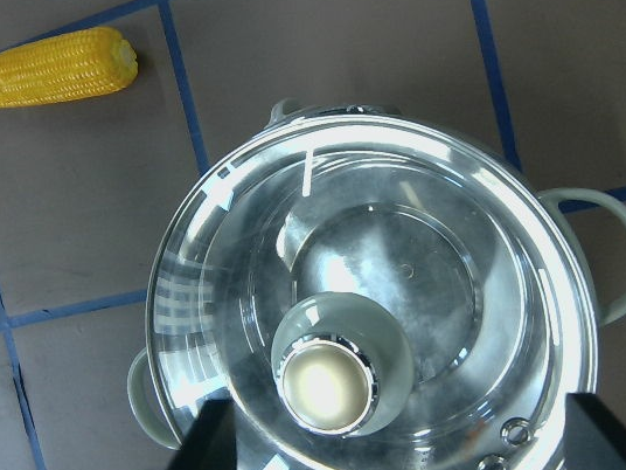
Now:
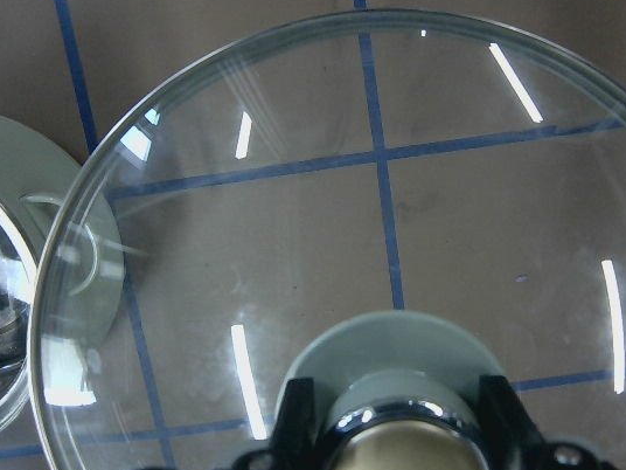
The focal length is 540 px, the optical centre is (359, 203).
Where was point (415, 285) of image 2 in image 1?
out of view
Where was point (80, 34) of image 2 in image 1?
[499, 24]
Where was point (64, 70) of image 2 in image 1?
[480, 68]
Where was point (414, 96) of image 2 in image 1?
out of view
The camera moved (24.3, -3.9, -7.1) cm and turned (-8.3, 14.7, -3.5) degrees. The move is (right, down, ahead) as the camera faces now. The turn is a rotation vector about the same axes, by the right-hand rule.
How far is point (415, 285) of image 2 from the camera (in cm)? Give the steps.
Same point in image 1: out of view, so can't triangulate
Depth by eye ~ 49.5 cm
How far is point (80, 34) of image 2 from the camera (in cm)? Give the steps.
Same point in image 1: (499, 24)
Lens distortion: small
Corrected for the turn = (499, 24) rotated by (8.3, -14.7, 3.5) degrees = (374, -55)
Shift in x = 374 - 80 = 294 px
Pixels from centre = 374 - 359 = 15 px
Depth = (focal length * move right - pixels from centre * move ahead) / shift = (540 * 24.3 - 15 * (-7.1)) / 294 = (13122 - (-106.5)) / 294 = 13228.5 / 294 = 45.0 cm
